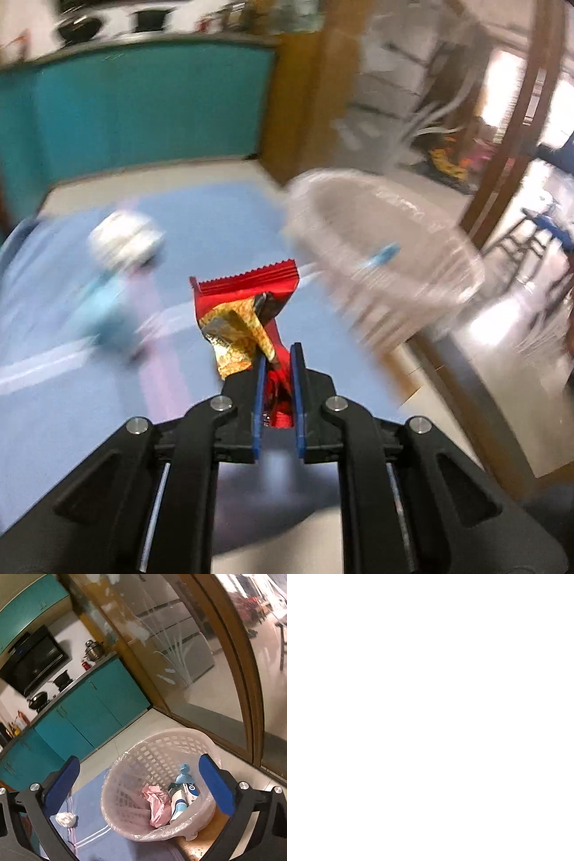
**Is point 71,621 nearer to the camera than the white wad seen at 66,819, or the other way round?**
The white wad seen at 66,819.

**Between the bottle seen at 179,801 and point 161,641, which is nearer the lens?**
The bottle seen at 179,801.

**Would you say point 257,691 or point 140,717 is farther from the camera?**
Point 140,717.

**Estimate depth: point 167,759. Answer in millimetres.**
~397 mm.

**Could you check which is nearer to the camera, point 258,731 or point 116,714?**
Point 258,731.

